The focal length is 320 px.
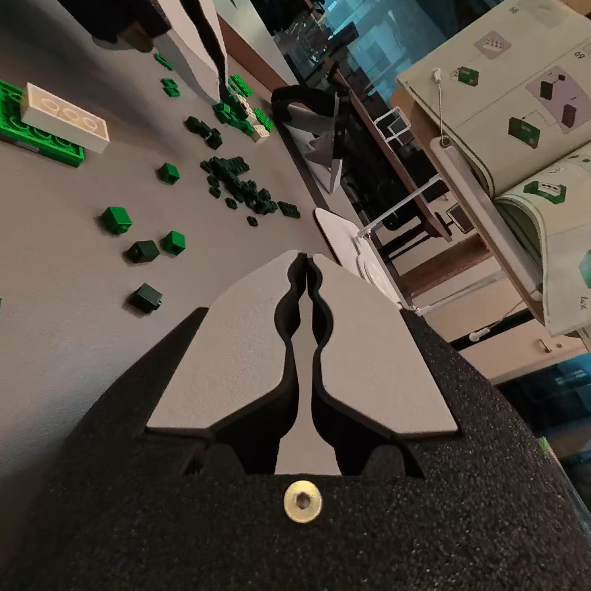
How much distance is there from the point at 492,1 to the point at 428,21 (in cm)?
69.3

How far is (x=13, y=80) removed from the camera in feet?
0.510

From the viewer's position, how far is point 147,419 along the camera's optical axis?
0.220ft

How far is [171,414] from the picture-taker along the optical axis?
0.068 metres

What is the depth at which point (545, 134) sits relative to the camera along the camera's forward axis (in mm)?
313

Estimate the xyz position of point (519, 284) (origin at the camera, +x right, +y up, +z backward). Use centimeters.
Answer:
(24.8, 1.3, -34.5)

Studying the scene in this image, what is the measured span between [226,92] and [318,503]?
0.247m

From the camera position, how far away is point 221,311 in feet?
0.310

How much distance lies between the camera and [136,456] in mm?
61

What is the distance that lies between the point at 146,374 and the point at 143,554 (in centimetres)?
3.7

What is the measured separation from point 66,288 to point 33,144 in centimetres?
7.0

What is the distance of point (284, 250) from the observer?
0.958ft

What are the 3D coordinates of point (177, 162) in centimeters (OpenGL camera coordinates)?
(-8.4, 9.6, -22.8)

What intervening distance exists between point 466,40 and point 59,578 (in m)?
0.511

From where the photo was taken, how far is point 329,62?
3294 mm

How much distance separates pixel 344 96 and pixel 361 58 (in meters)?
4.887

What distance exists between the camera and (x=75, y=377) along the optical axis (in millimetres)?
117

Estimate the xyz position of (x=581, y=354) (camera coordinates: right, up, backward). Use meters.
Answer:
(2.655, -0.537, -2.908)
